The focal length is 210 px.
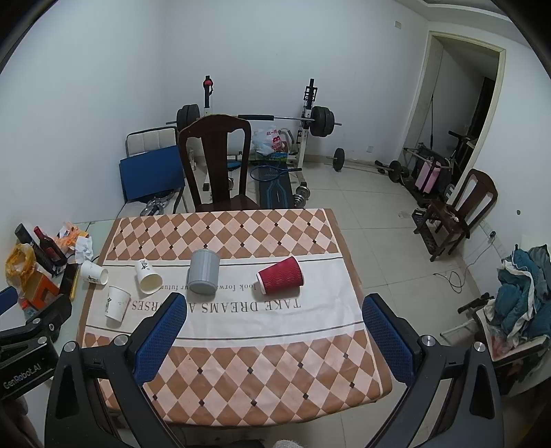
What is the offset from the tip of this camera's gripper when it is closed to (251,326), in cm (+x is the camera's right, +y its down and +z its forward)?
(-5.8, 19.7, 37.2)

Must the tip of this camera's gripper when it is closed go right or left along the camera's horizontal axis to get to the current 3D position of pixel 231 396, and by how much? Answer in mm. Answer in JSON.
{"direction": "left", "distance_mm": 99}

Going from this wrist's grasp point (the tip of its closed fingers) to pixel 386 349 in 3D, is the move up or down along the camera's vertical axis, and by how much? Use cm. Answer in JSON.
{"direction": "down", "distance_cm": 2.0}

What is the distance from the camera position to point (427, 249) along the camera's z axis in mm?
1739

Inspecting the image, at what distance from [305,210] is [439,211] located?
157.7cm

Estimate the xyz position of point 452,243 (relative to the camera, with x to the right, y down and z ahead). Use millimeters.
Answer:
(1909, 98, 1668)

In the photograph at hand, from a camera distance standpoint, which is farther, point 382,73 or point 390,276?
point 382,73

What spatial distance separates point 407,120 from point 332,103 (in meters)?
1.19

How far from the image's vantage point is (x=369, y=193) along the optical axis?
2303 millimetres

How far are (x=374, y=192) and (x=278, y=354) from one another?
7.747ft

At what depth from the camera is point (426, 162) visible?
2.06m

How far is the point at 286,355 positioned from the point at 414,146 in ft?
10.76

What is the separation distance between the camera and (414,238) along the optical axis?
1.84 meters

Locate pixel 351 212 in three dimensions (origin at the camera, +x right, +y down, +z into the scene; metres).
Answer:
(0.764, -0.220, 2.005)

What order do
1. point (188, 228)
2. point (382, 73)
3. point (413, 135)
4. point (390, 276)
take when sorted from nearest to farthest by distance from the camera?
1. point (188, 228)
2. point (390, 276)
3. point (382, 73)
4. point (413, 135)

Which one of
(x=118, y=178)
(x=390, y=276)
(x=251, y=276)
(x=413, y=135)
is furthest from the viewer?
(x=413, y=135)

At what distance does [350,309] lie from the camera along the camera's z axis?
1.801 feet

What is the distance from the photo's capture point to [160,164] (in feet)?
3.96

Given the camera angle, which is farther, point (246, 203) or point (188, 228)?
point (246, 203)

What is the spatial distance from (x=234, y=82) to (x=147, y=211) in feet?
5.18

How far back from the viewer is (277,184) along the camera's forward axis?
1.91 m

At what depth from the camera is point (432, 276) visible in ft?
4.97

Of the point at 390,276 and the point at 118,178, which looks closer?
the point at 118,178

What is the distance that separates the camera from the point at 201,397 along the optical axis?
14.12 inches

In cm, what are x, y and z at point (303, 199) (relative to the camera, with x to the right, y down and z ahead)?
(26.8, -32.1, 192.5)

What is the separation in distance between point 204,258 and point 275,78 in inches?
82.72

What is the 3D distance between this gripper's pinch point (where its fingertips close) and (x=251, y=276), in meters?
0.49
